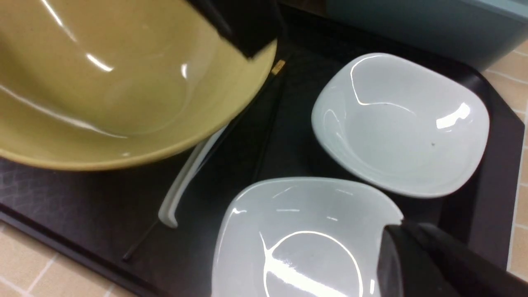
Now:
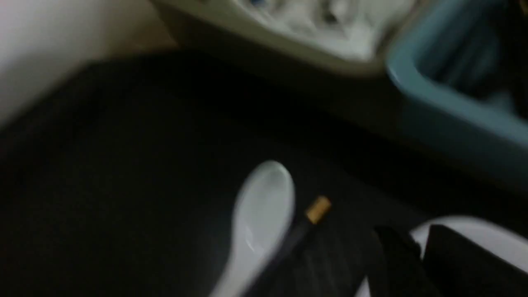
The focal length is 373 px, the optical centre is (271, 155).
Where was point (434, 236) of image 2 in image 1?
on the gripper
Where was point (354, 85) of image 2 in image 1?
out of view
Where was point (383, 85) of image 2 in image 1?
out of view
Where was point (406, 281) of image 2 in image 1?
on the gripper
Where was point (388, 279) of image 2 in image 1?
on the gripper
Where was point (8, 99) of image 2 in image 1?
out of view
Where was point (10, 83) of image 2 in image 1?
out of view
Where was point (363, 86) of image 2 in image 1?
out of view
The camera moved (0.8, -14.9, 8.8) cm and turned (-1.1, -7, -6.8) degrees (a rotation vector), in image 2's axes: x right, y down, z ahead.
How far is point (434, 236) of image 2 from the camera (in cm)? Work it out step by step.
Match in image 1: it moves with the camera, so can't triangulate
Estimated depth ≈ 10.3 cm
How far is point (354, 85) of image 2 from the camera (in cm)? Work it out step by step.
Match in image 1: out of view, so can't triangulate
Estimated depth ≈ 27.3 cm
